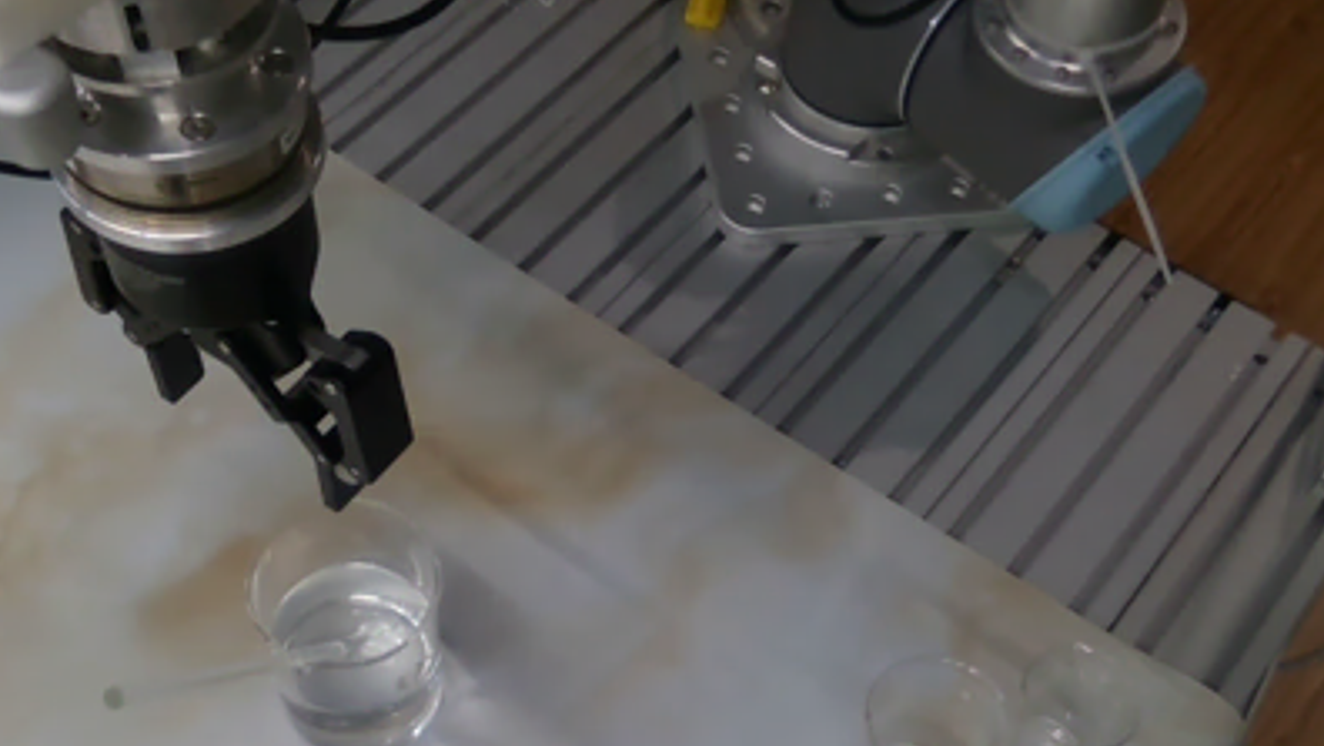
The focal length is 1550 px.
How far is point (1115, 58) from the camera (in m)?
0.816
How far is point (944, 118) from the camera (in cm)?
91.1
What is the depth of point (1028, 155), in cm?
87.7
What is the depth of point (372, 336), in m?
0.546
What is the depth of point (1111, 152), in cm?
84.8
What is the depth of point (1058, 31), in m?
0.809
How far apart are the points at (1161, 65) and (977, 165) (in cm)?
11.8
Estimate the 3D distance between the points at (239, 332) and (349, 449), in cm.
5.8
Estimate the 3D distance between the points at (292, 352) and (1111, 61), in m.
0.509
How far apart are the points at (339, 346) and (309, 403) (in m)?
0.041
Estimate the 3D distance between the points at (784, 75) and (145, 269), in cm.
62.5
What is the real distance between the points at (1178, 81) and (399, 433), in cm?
52.9
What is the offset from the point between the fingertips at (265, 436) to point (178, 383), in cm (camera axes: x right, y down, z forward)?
-3.8, -2.3, 0.5
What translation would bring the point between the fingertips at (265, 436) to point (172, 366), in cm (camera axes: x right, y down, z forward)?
-3.8, -2.9, -0.6
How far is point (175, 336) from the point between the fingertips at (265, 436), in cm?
5.5
